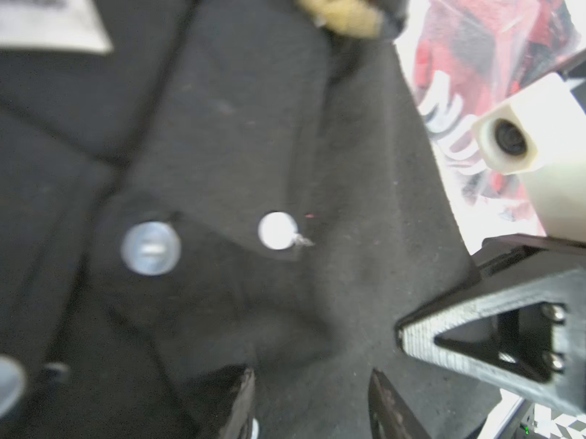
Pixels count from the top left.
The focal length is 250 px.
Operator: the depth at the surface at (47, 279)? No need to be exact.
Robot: 6 centimeters.
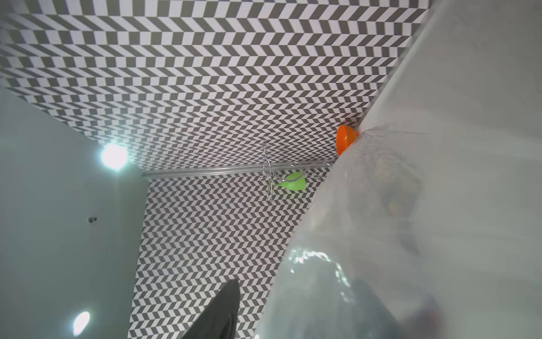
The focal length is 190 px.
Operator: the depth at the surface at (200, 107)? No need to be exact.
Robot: 53 centimeters.
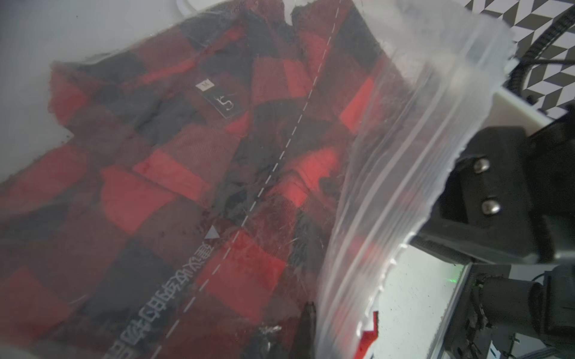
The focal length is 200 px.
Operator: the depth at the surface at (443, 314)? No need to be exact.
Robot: 27 centimeters.
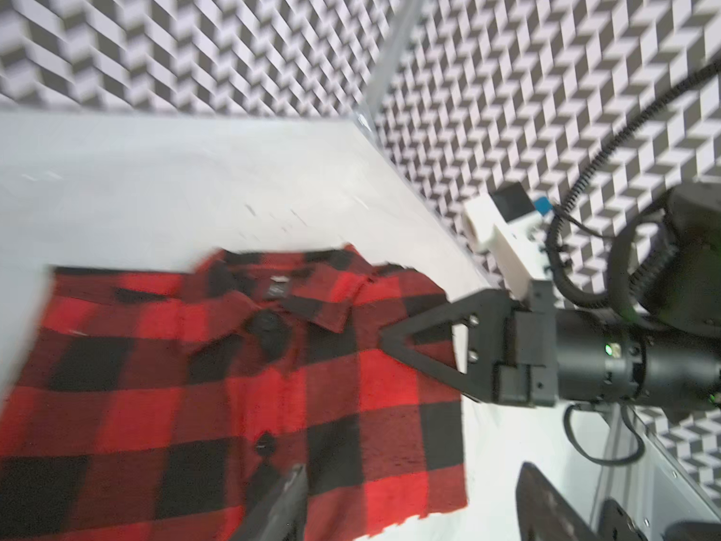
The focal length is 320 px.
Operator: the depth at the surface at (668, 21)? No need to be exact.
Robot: 36 centimeters.
